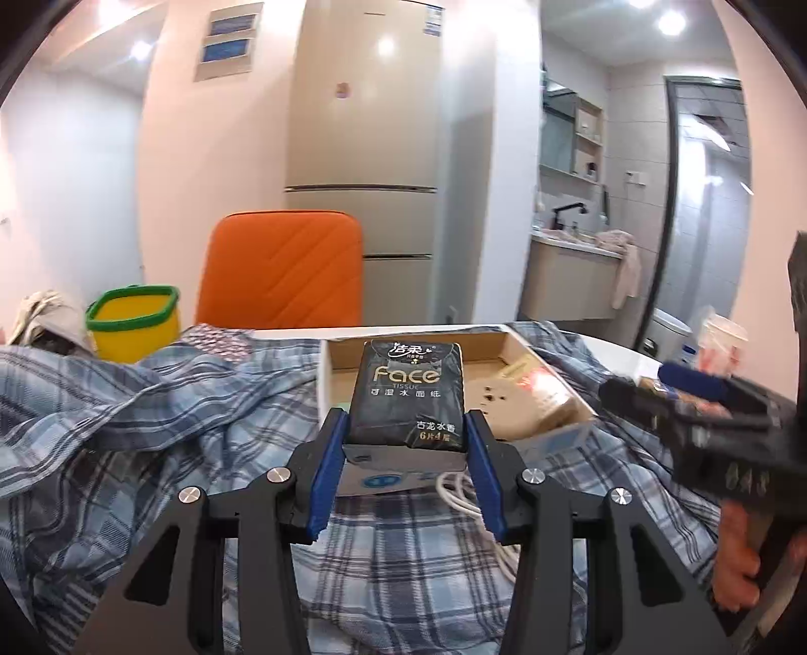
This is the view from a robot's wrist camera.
pos of the black tissue pack relative to cam, x right, y down, z forward, in millimetres

(2, 28, 117)

